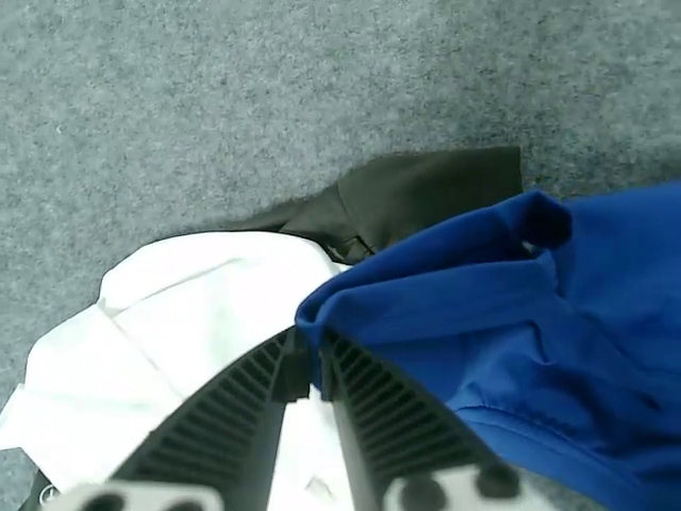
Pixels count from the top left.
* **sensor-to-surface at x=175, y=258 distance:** 0.277 m.
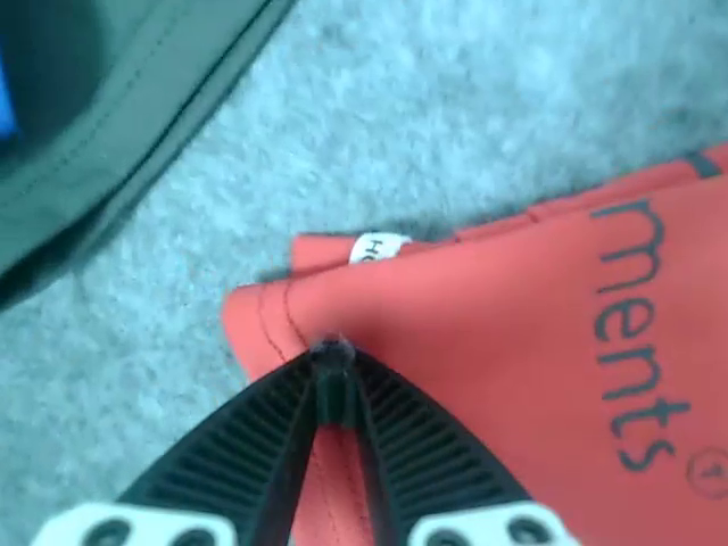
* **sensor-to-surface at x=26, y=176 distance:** 0.111 m.
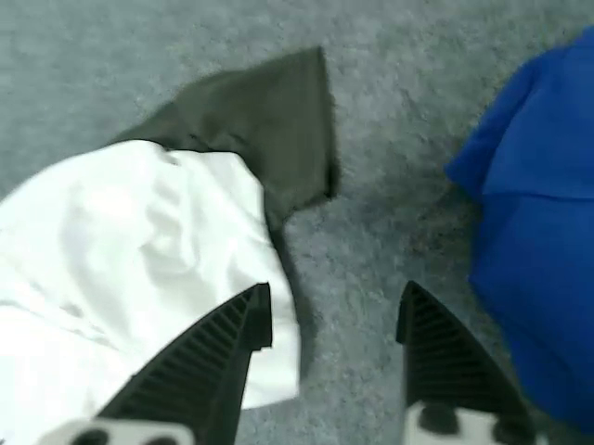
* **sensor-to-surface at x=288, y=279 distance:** 0.246 m.
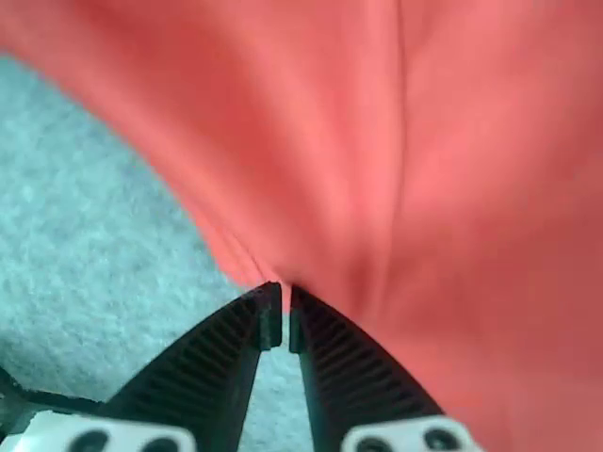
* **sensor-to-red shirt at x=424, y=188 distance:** 0.130 m.
